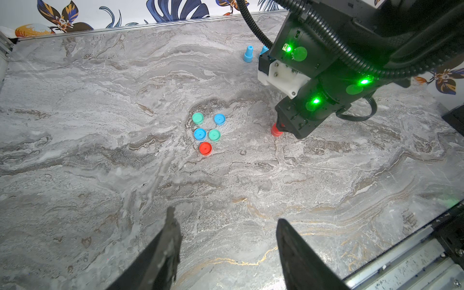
Distance, please: fingertips to the red cap near 206,148. [mm] -> 254 mm
